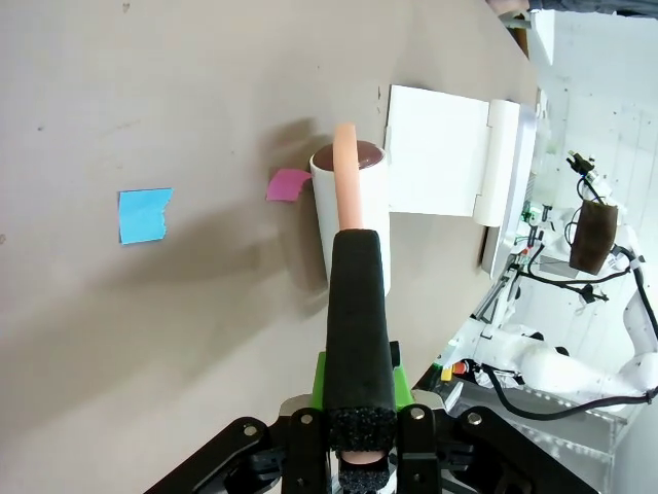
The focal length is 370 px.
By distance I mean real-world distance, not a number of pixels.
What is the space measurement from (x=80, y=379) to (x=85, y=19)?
149 millimetres

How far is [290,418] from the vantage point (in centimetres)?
9.9

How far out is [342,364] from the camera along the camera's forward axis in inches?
4.32

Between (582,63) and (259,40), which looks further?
(582,63)

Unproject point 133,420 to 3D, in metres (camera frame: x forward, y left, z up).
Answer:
(0.163, 0.102, -0.088)

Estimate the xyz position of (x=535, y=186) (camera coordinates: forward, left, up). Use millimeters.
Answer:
(3208, -2000, 638)

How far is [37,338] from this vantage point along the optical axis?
115 millimetres

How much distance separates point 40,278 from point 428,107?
0.28 metres

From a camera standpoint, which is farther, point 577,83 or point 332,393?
point 577,83

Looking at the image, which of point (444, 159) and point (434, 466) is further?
point (444, 159)

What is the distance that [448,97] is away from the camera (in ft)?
0.89

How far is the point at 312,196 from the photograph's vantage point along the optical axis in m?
0.23

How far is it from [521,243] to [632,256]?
111.8 cm

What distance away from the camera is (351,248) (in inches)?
6.19

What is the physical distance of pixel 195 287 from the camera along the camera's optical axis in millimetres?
180

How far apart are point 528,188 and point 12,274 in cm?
277.2

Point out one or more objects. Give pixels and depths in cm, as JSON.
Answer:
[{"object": "blue paper scrap", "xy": [145, 215], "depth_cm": 14.6}]

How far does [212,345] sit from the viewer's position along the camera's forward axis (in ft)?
0.65
